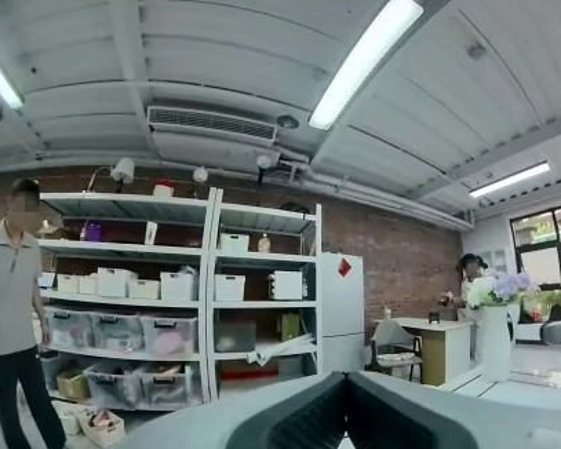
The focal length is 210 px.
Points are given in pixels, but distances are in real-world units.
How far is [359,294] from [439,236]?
9.373 feet

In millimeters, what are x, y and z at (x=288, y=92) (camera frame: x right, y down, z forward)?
(20, -1271, 1956)

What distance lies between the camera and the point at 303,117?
220.5 cm

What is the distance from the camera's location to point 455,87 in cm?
138.5

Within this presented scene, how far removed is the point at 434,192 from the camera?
109.58 inches

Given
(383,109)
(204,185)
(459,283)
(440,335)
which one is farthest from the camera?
(459,283)

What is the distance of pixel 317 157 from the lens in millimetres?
2531

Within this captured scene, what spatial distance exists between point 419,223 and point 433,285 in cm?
123.8

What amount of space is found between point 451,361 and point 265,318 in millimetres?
2027

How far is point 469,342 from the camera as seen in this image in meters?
1.31

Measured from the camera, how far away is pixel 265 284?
238.3 cm

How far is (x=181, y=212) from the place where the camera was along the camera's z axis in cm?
208.3

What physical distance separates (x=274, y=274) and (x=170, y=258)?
1.02m

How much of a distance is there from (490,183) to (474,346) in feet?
7.49

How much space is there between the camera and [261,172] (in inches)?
90.90

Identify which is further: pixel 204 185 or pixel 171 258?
pixel 204 185

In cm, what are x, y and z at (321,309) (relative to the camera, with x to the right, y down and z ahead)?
(35.4, 77.1, 177.3)

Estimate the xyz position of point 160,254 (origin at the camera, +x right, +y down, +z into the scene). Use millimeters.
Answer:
(-1045, 217, 1789)

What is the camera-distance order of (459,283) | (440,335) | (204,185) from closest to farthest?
(440,335) < (204,185) < (459,283)

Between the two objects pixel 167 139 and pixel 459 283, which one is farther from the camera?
pixel 459 283

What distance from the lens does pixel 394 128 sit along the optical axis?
210.1cm

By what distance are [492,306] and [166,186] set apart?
2368 millimetres
